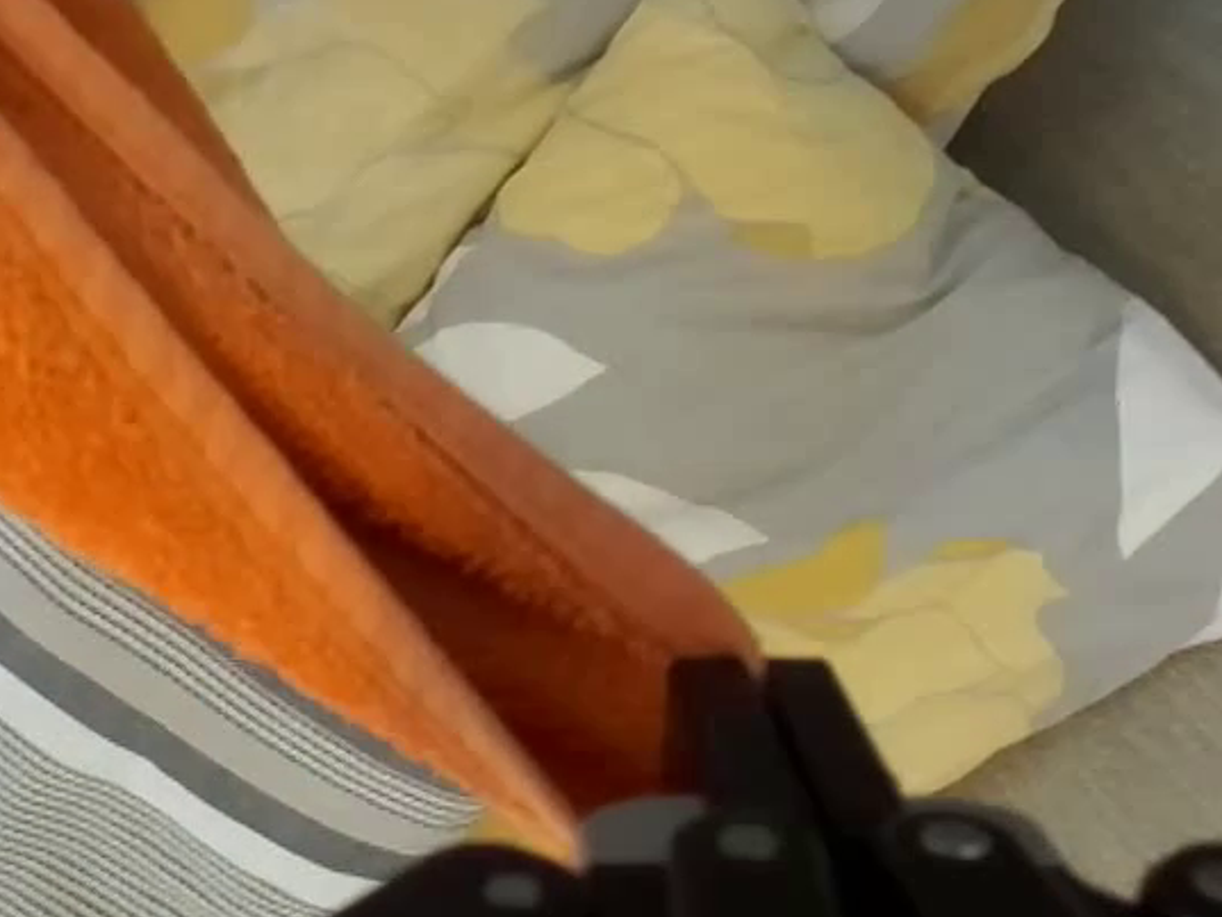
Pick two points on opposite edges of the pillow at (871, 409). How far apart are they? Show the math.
Real size ~ 38.7 cm
Endpoints: (555, 122), (1152, 663)
Size in pixels = sqrt((1152 - 555)**2 + (663 - 122)**2) = 806 px
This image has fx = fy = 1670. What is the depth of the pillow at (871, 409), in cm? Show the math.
Depth = focal length * real size / size in pixels = 1670 * 38.7 / 806 = 80.2 cm
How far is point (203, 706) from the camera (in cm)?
75.4
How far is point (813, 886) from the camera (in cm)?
12.1
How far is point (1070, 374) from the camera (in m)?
0.760
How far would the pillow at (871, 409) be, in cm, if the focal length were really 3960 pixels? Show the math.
Depth = focal length * real size / size in pixels = 3960 * 38.7 / 806 = 190.1 cm
